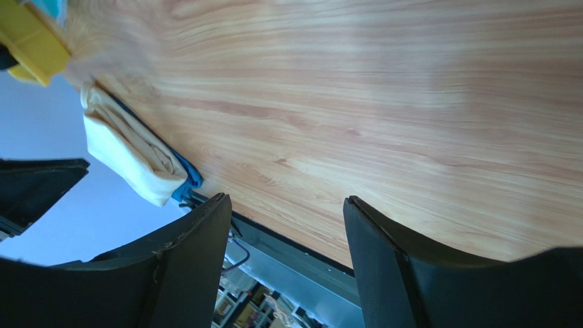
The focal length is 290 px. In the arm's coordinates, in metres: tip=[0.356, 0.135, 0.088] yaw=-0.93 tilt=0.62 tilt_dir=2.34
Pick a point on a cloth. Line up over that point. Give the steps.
Cloth: at (124, 145)
Where the gripper would land: (356, 109)
Error right in the image ≈ -0.354 m
Error up in the image ≈ -0.235 m
Image right, in the arm's axes = (cos(yaw), sin(yaw)) = (cos(-0.93), sin(-0.93)) = (0.598, -0.802)
Image up, in the arm's axes = (-sin(yaw), cos(yaw)) = (0.802, 0.598)
Move = error right * image right + error up * image up = -0.354 * (0.598, -0.802) + (-0.235) * (0.802, 0.598) = (-0.400, 0.143) m
Goal = tip + move = (0.356, 0.135) + (-0.400, 0.143) = (-0.044, 0.278) m
Length of the move = sqrt((-0.400)^2 + 0.143^2) = 0.425 m
Lined up before the move (within 0.02 m)? 0.425 >= 0.02, so no
